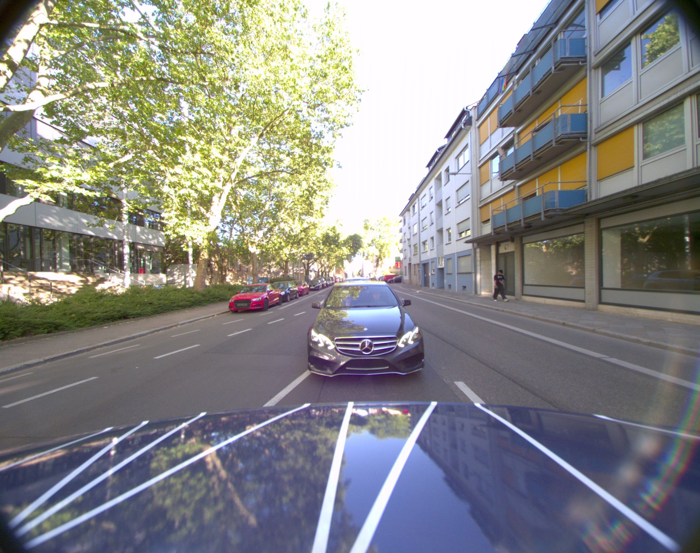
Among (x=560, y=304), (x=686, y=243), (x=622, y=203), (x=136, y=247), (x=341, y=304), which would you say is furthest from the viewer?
(x=136, y=247)

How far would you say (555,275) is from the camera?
1277cm

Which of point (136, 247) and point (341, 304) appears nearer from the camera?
point (341, 304)

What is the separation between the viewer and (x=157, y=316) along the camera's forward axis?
35.5 ft

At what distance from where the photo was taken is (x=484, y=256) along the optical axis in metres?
16.8

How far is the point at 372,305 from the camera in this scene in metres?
5.75

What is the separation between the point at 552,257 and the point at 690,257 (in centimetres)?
1006

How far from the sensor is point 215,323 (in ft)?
33.6

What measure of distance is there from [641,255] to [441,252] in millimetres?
13405

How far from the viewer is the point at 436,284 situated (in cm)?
2642

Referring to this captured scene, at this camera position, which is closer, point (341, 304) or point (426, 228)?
point (341, 304)

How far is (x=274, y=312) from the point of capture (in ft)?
41.4

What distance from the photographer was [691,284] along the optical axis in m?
14.7

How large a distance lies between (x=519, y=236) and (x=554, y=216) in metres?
3.97

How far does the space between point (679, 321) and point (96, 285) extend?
2628 centimetres

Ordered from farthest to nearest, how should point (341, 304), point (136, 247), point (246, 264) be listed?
point (246, 264), point (136, 247), point (341, 304)

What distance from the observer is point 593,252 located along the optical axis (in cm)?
892

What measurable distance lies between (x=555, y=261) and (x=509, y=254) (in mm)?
2023

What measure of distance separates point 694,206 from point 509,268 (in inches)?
305

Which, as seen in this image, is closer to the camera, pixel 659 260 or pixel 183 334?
pixel 183 334

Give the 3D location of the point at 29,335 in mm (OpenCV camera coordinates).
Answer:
(-8746, 1519, 6681)

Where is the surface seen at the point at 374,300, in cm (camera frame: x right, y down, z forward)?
(52, 47, 554)

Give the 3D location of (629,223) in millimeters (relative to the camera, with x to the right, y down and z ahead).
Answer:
(8839, -1754, 7815)
